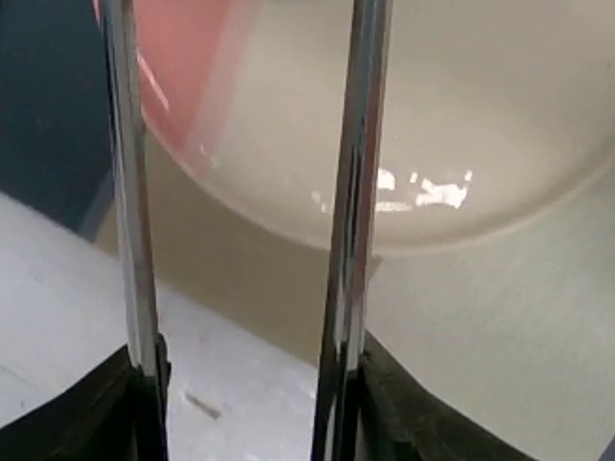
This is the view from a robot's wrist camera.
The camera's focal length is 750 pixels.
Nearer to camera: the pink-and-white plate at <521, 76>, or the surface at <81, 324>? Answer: pink-and-white plate at <521, 76>
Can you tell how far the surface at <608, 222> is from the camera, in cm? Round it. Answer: 27
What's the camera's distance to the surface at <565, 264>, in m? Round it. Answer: 0.27
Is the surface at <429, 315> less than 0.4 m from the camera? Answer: yes
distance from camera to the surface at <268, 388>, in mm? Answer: 317
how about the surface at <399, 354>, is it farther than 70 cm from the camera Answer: no
